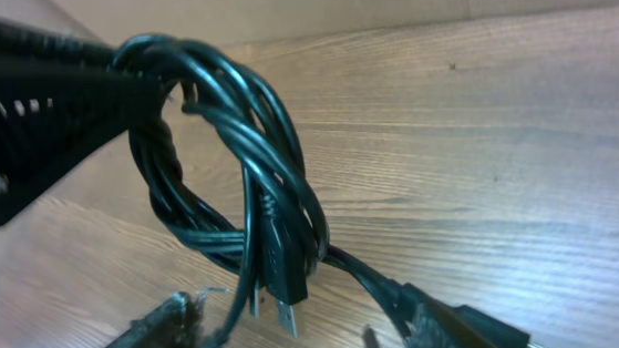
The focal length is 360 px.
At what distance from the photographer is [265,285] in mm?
124

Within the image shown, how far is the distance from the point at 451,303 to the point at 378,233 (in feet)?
0.35

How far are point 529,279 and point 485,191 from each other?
0.316 feet

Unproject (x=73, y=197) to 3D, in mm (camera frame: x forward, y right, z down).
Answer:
(762, -503, 51)

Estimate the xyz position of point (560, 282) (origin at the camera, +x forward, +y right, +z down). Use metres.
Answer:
(0.320, 0.228, 0.098)

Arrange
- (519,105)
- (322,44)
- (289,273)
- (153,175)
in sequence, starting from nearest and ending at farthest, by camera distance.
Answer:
(289,273) → (153,175) → (519,105) → (322,44)

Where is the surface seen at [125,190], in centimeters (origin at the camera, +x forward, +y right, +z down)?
(68.4, -35.1, 3.1)

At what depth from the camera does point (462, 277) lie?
359mm

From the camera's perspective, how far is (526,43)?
1.388 feet

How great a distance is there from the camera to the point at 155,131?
156 millimetres

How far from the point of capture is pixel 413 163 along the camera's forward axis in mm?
431

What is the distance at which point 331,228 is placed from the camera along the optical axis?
1.469ft

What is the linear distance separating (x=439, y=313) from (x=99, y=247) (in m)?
0.72

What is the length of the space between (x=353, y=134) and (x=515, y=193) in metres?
0.21

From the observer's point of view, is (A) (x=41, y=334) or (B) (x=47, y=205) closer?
(A) (x=41, y=334)

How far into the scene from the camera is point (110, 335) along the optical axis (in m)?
0.56

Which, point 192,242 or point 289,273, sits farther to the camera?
point 192,242

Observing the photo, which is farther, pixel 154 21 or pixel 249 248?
pixel 154 21

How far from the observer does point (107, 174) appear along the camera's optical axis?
73.4cm

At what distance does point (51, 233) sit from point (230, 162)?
47.3 cm

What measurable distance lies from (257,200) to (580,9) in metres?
0.48

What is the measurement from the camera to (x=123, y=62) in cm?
13.7

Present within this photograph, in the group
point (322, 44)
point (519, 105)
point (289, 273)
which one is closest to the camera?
point (289, 273)
